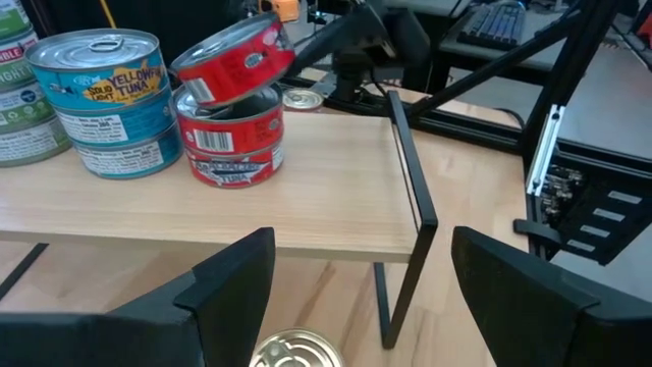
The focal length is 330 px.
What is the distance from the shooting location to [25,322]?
1.41 inches

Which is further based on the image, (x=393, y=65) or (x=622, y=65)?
(x=622, y=65)

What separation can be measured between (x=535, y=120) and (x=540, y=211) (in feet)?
0.540

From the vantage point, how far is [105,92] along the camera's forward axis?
22.5cm

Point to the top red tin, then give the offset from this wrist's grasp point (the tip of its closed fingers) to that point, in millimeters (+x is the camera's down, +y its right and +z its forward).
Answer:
(233, 59), offset (-99, -70, 97)

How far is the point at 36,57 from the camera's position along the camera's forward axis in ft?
0.736

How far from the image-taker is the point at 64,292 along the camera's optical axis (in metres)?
0.350

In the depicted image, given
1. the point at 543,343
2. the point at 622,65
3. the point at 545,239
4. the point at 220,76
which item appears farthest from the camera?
the point at 622,65

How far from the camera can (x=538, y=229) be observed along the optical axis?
452 millimetres

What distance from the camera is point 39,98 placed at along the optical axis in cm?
26.5

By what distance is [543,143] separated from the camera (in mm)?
535

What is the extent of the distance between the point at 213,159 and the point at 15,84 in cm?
16.1

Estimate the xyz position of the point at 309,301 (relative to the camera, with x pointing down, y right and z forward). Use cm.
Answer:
(12.5, -2.1, 36.1)

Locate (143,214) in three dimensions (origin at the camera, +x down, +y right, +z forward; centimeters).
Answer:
(2.1, -14.0, 24.7)

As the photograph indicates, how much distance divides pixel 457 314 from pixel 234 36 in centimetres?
34.6

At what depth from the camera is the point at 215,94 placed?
0.720 ft

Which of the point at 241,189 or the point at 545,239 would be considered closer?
the point at 241,189

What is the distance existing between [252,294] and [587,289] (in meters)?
0.075
